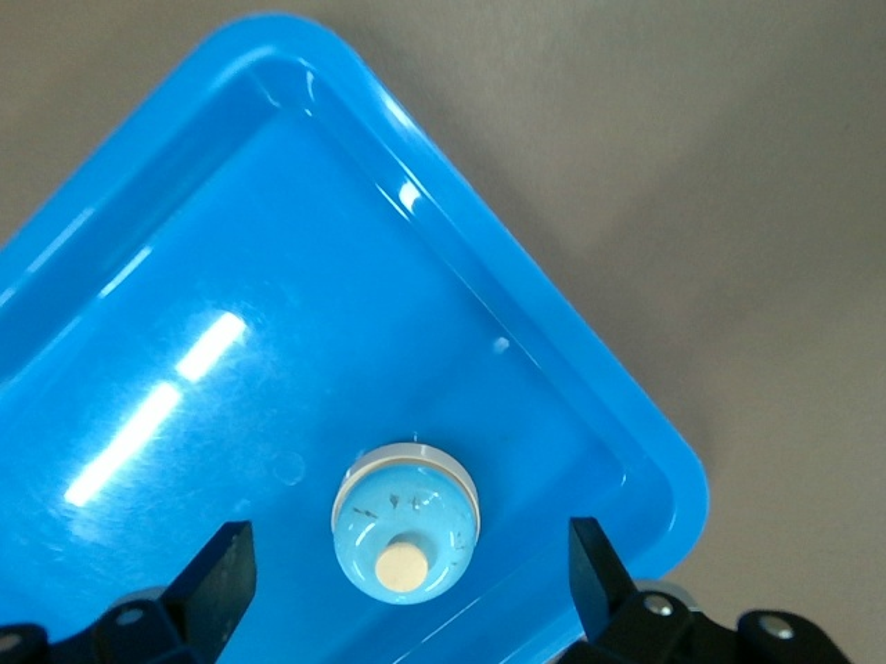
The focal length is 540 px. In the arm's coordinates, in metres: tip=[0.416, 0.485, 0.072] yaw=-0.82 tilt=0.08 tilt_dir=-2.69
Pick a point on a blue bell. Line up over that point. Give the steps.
Blue bell: at (404, 522)
Going straight down, the gripper lands at: (423, 437)
Offset right in the image ≈ -0.006 m
Offset up in the image ≈ -0.021 m
Image right, in the arm's axes = (cos(yaw), sin(yaw)) = (cos(-0.82), sin(-0.82)) = (0.682, -0.731)
Image up, in the arm's axes = (-sin(yaw), cos(yaw)) = (0.731, 0.682)
Move = offset right × image right + offset up × image up = -0.006 × (0.682, -0.731) + (-0.021) × (0.731, 0.682) = (-0.019, -0.010) m
Goal = tip + move = (0.416, 0.485) + (-0.019, -0.010) = (0.397, 0.475) m
Length of the move = √((-0.019)² + (-0.010)²) = 0.021 m
Lined up already (within 0.02 m)? 0.021 ≥ 0.02, so no
